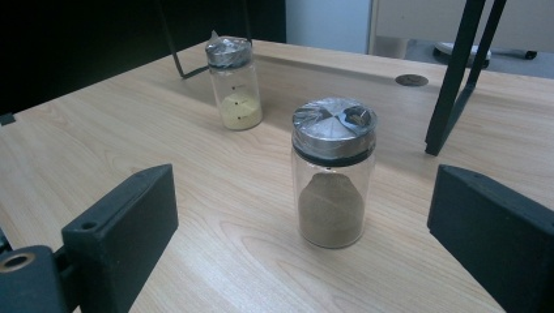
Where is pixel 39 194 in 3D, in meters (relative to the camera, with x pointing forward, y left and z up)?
(0.350, 0.293, -0.047)

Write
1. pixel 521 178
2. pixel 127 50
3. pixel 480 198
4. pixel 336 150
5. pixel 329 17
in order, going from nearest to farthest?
1. pixel 480 198
2. pixel 336 150
3. pixel 521 178
4. pixel 127 50
5. pixel 329 17

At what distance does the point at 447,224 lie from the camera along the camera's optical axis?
89mm

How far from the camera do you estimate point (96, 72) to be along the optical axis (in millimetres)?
759

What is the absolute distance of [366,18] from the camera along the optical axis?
65.07 inches

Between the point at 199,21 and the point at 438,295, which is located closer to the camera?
the point at 438,295

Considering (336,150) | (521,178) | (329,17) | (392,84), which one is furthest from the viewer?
(329,17)

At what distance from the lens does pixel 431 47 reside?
2239mm

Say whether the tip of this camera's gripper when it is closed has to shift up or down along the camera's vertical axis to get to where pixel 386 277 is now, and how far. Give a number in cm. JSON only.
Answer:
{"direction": "down", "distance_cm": 9.0}

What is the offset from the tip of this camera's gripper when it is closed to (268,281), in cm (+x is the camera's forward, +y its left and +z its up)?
(12.2, 1.6, -9.6)

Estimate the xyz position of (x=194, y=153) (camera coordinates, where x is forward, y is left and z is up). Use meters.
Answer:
(0.393, 0.114, 0.005)

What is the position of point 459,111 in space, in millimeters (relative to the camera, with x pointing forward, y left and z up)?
(409, -264, 66)

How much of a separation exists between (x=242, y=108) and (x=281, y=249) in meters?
0.220

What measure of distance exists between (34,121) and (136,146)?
0.258 metres

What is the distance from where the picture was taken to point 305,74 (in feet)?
1.898

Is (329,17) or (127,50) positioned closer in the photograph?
(127,50)

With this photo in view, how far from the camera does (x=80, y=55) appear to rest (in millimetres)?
722

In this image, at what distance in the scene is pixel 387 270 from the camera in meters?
0.231

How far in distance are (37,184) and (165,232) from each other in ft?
1.304

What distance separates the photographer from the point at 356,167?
199 millimetres

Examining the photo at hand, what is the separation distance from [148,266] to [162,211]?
1.5cm

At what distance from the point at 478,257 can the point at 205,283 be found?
213 millimetres

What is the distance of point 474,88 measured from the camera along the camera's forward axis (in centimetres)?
47.0

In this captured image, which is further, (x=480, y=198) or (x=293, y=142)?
(x=293, y=142)

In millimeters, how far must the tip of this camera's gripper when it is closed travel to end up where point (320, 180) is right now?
96

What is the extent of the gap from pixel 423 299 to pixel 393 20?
1719 mm

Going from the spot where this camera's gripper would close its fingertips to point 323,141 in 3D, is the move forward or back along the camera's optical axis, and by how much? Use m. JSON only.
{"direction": "forward", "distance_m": 0.075}
